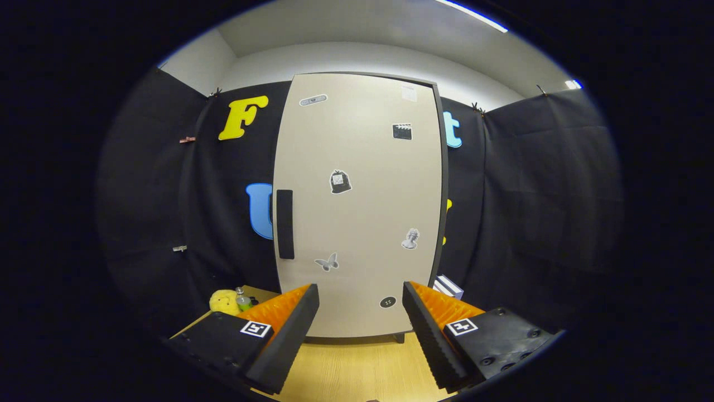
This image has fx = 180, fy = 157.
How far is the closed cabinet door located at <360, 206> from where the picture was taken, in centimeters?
31.1 cm
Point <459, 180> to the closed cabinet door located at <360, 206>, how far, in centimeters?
90.1 cm
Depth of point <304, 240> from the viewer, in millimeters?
299 mm
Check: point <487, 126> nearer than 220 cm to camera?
yes
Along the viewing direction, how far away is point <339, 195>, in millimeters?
303 mm
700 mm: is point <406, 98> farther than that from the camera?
no
